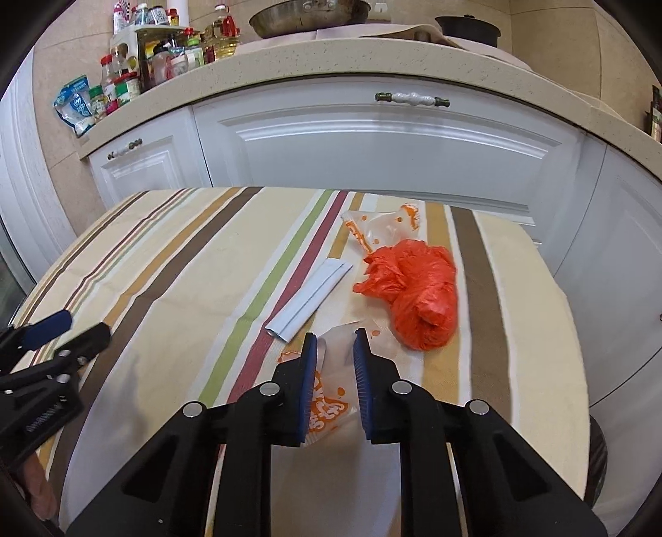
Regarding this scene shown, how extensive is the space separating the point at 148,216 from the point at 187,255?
0.191m

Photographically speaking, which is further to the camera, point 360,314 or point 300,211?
point 300,211

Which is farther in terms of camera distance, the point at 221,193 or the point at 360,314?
the point at 221,193

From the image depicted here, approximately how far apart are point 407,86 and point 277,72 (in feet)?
0.665

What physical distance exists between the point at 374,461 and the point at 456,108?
46.8 cm

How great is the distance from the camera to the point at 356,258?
0.722ft

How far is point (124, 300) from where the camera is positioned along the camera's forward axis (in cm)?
19.7

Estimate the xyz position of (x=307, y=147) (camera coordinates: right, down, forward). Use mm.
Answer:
(-47, -228, 402)

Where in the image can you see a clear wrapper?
(381, 225)

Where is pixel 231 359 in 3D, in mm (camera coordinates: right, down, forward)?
(-68, 54, 154)

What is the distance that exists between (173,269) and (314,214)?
0.542 ft

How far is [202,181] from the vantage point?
45.2 centimetres

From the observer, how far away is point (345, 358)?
0.374 feet

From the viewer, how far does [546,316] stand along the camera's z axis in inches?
6.15

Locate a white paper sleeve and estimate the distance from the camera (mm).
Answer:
(308, 300), 181 mm

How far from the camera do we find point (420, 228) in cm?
24.9

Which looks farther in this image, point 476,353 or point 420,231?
point 420,231

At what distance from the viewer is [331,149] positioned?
403mm

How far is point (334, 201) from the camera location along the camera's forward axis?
298 millimetres

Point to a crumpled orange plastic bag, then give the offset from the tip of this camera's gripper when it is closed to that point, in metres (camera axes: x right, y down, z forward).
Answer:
(418, 298), offset (0.043, -0.026, -0.001)
